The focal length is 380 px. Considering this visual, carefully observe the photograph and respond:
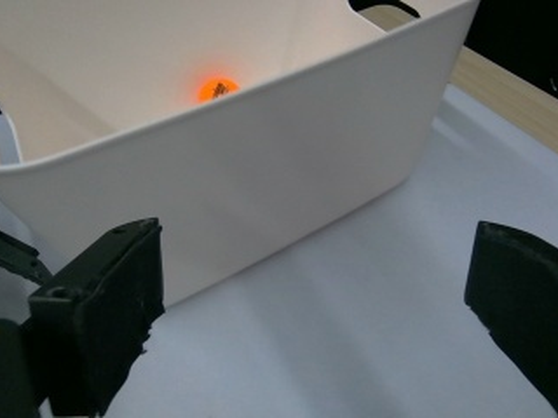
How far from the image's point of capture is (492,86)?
0.409 m

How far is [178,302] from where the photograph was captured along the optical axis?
250 millimetres

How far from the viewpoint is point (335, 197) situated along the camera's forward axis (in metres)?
0.245

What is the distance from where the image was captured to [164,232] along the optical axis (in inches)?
7.13

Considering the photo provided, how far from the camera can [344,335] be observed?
23.3cm

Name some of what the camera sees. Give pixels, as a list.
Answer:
- ball [217,89]

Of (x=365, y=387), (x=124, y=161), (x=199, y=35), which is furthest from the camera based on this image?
(x=199, y=35)

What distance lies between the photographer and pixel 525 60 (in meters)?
1.175

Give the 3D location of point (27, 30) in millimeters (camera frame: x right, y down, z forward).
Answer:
(-161, -114, 239)

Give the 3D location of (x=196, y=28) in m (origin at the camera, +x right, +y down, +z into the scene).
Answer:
(-0.066, -0.144, 0.300)

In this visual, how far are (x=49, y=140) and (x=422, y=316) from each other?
0.891 ft

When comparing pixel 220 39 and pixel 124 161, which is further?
pixel 220 39

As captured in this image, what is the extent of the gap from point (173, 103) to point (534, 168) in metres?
0.306

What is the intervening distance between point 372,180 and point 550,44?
1219 mm

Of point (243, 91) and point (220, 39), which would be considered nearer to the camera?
point (243, 91)

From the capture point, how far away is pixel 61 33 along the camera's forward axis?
252 millimetres

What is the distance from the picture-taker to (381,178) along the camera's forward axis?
0.262 m

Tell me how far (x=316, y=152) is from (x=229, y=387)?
14.3 centimetres
